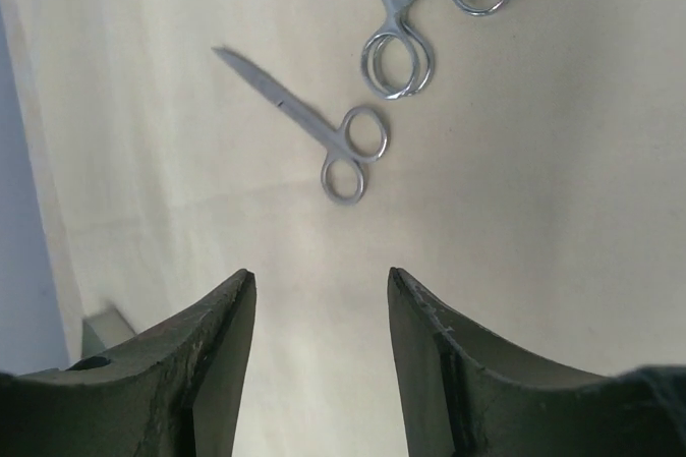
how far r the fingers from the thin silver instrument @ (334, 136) 10.0 cm.
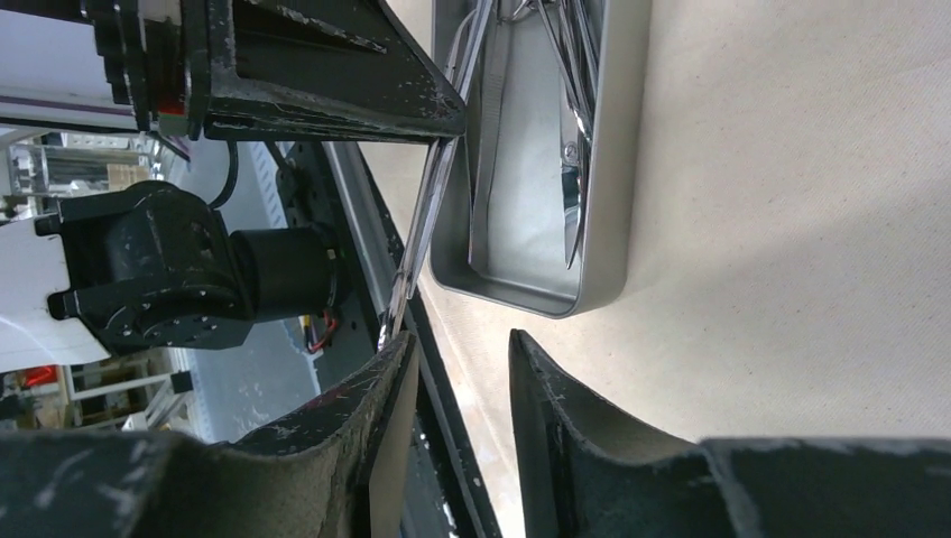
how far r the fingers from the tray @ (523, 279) 8.2 cm.
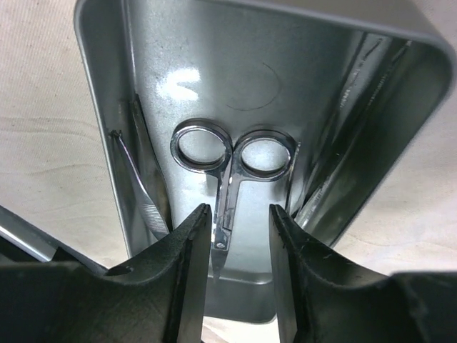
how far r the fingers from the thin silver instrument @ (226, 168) 2.6 cm.
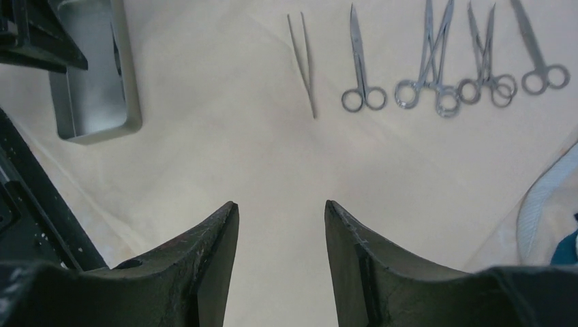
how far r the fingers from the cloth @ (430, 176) 24.9 cm.
